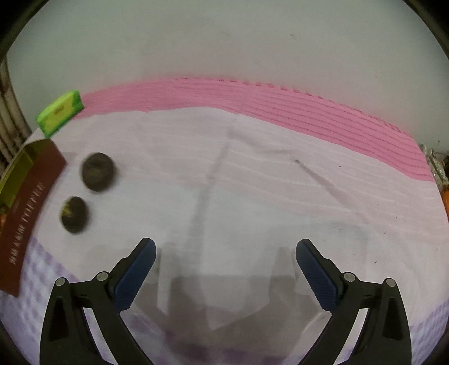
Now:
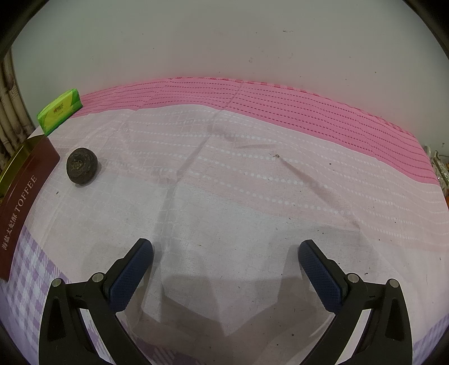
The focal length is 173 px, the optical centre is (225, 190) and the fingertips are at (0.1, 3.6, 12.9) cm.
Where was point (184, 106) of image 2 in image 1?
[198, 109]
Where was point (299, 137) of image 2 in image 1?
[310, 142]
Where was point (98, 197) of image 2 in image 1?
[120, 204]
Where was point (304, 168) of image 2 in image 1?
[320, 172]
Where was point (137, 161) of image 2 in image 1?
[159, 165]
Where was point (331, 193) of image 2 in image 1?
[343, 194]
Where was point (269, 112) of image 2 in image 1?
[280, 116]
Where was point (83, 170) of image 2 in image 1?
[102, 176]
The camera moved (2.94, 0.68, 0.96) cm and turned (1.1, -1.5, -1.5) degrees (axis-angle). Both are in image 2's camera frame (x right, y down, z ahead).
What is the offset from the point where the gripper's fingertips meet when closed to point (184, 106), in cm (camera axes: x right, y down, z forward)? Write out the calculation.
Same point in image 1: (198, 109)
Lens distortion: too large to triangulate
Depth by eye ≈ 22.1 cm
Right of the camera ≈ -5.8 cm
Down from the camera ≈ -11.9 cm
From the fingertips = (right, down, depth) - fingertips = (-5.8, -11.9, 22.1) - (0.1, 3.6, 12.9) = (-5.9, -15.5, 9.2) cm
Between the fingers? no
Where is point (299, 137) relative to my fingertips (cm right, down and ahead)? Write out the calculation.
Same point in image 1: (310, 142)
Lens distortion: too large to triangulate
Depth by eye ≈ 18.1 cm
Right of the camera ≈ 8.5 cm
Down from the camera ≈ -6.0 cm
From the fingertips = (right, down, depth) - fingertips = (8.5, -6.0, 18.1) - (0.1, 3.6, 12.9) = (8.4, -9.6, 5.2) cm
Between the fingers? no
